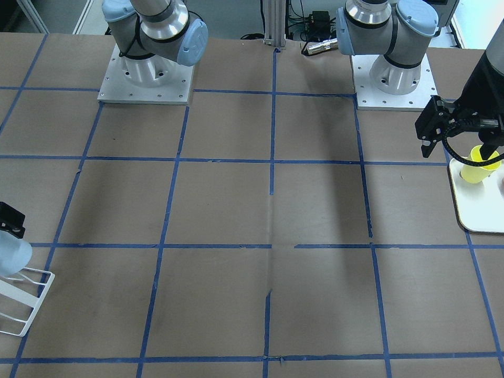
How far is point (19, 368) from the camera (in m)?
0.709
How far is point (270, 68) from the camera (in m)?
1.146
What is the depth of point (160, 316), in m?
0.766
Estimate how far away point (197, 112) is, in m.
1.041
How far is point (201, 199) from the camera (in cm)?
90.7
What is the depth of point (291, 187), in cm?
93.4
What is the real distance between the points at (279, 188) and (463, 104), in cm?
54.8
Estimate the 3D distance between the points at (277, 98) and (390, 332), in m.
0.702
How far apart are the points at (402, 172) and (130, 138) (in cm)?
73.4
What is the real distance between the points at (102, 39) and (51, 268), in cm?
75.3
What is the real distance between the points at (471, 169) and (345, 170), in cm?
31.5
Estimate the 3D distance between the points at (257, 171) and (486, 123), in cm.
64.5
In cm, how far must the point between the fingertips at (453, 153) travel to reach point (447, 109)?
10.7
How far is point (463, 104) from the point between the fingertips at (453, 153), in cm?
11.4
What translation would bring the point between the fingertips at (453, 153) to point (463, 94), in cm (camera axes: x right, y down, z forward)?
-2.9, -6.3, -9.9
